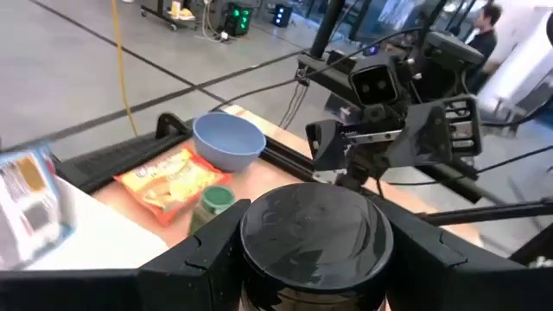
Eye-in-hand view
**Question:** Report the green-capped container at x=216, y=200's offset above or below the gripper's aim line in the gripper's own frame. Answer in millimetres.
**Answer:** 118 millimetres down

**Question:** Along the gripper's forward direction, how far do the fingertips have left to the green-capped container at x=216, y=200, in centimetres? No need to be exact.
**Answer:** 22 centimetres

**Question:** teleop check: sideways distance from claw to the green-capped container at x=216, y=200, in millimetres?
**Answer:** 90 millimetres to the left

